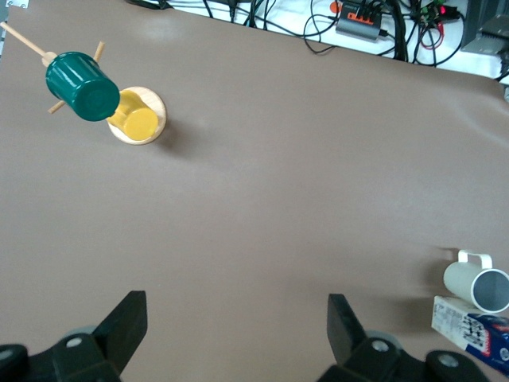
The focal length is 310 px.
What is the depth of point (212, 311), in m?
0.693
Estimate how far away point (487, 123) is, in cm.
68.6
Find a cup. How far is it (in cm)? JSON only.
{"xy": [481, 284], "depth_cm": 59.7}
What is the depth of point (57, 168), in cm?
70.2
